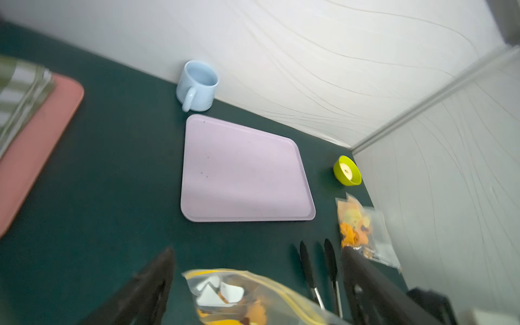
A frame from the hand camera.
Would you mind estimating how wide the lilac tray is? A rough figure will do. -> 11 inches
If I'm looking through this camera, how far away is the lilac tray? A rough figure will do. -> 19 inches
